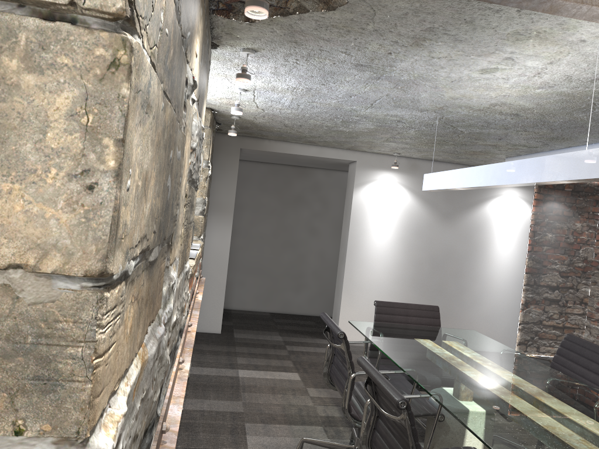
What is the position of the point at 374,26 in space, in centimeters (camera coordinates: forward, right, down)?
(205, 30, -78)

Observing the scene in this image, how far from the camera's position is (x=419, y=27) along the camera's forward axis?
6.61 ft

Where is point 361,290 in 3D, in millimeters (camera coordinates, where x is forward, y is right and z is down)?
(5837, 701, 747)

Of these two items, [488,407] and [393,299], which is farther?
[393,299]

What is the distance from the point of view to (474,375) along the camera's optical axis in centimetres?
246

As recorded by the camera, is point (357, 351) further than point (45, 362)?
Yes

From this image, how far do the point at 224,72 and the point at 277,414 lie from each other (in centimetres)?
226

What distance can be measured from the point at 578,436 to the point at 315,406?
2206mm

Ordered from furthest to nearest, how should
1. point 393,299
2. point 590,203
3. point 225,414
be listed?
point 393,299 > point 590,203 > point 225,414

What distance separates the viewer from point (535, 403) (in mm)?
2143

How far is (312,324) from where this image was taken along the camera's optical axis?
6.61 metres

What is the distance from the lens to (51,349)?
561 millimetres

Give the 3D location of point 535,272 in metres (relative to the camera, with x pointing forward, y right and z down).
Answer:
(5.93, 2.70, 0.55)

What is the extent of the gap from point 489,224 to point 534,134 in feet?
7.76

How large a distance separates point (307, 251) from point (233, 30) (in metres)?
5.01

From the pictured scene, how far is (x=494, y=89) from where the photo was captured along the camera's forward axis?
2.75 meters

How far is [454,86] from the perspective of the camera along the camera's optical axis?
277cm

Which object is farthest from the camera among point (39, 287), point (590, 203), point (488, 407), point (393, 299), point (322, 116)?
point (393, 299)

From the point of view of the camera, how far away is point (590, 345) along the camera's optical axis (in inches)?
115

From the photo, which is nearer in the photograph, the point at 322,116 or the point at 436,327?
the point at 436,327

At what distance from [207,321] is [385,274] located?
6.69 feet

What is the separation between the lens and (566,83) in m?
2.51

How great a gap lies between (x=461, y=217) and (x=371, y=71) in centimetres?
370
